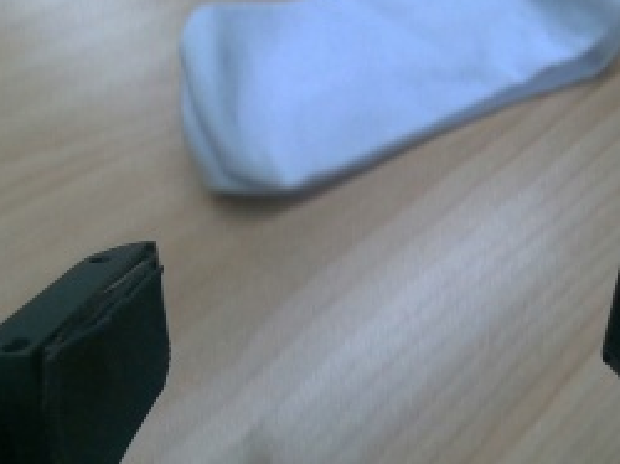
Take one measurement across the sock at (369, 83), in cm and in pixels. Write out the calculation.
Real size ≈ 16.6 cm
Opposite edges: (181, 107), (617, 52)
Size in the image = √((617 − 181)² + (107 − 52)²) = 439 px
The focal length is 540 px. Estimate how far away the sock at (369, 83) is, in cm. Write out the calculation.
Distance from the camera = focal length × real size / size in the image = 540 × 16.6 / 439 = 20.4 cm
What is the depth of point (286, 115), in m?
0.195
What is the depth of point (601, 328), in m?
0.167
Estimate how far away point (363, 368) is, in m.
0.159
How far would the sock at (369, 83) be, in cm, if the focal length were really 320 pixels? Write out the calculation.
Distance from the camera = focal length × real size / size in the image = 320 × 16.6 / 439 = 12.1 cm
